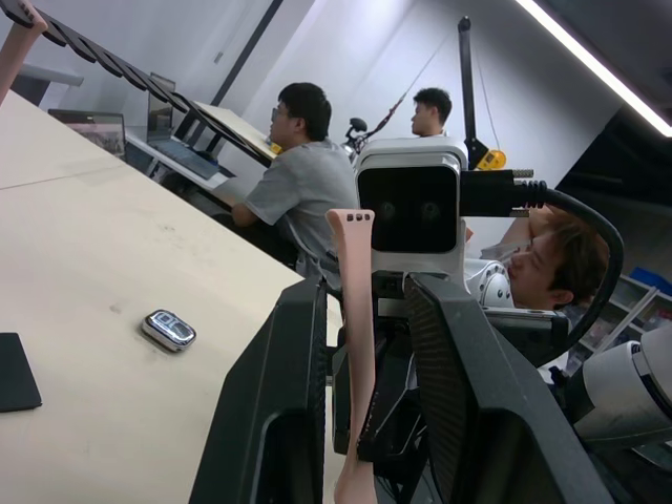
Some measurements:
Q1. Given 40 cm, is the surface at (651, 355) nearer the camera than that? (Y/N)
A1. Y.

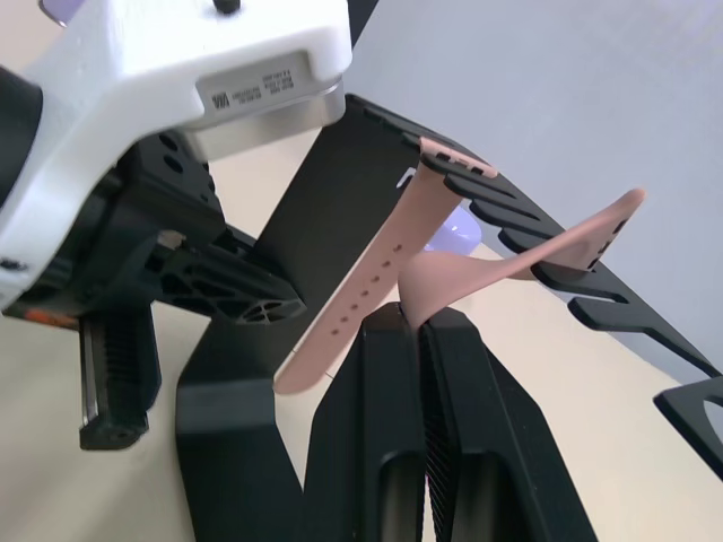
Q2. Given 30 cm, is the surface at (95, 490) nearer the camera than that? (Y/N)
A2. Y.

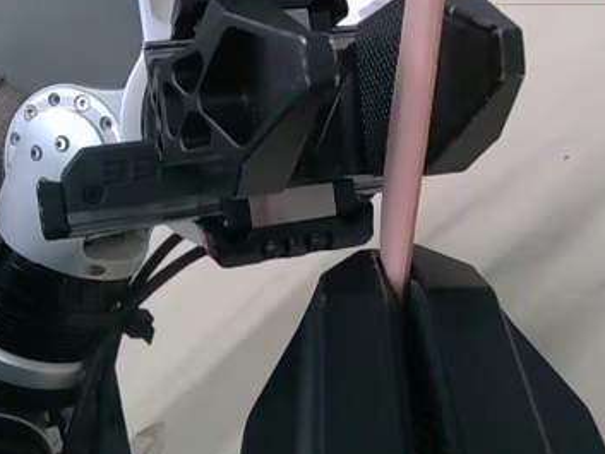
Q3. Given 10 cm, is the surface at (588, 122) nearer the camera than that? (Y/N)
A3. N.

